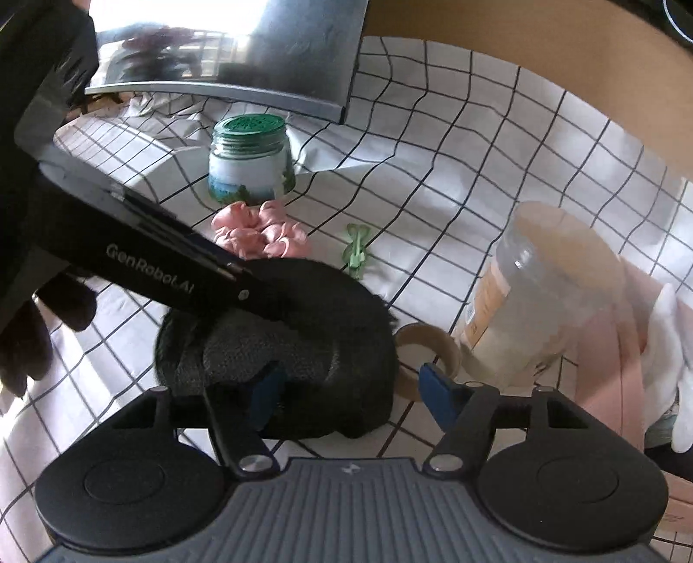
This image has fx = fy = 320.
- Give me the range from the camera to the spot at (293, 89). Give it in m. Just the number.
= 0.253
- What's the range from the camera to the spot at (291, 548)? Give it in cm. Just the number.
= 3.5
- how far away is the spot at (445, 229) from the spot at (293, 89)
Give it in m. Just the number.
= 0.198
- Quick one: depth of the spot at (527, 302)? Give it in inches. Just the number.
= 5.8
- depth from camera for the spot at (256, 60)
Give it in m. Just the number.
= 0.254
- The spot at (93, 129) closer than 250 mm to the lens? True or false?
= False.
